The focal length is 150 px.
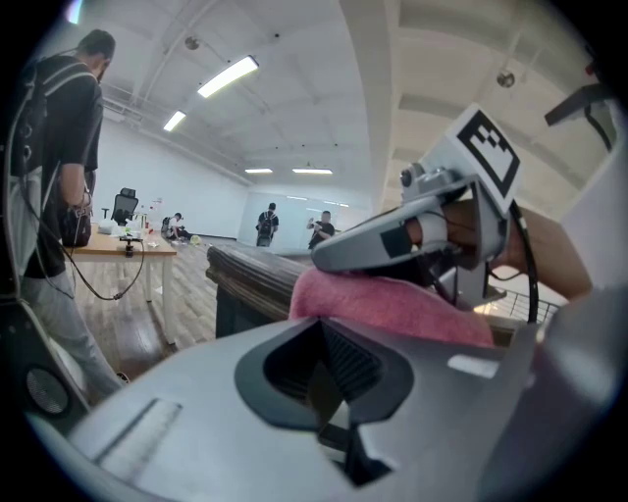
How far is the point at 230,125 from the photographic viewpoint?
3.172 m

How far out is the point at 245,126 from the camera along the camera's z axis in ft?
10.596

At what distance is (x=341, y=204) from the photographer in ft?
15.362

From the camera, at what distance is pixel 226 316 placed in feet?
0.549

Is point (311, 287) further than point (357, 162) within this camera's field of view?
No

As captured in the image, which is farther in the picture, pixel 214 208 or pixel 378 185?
pixel 214 208

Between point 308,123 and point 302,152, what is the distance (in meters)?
1.229

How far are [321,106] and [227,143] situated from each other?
3.521m

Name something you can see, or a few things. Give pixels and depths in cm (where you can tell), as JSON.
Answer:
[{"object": "handrail", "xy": [246, 270], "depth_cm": 14.4}, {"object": "cloth", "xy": [392, 307]}]

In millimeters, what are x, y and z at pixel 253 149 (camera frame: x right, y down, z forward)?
(-2134, -3228, 4372)

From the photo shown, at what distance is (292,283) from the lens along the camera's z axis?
0.131 m

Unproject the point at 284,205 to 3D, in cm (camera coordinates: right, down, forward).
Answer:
(-116.5, -139.9, 524.3)

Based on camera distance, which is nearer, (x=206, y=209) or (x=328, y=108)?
(x=328, y=108)

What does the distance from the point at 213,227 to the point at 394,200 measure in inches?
272.57

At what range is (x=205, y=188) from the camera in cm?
423.7

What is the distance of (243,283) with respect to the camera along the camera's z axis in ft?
0.471

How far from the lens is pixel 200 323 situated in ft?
3.467

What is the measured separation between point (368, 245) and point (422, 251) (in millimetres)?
43
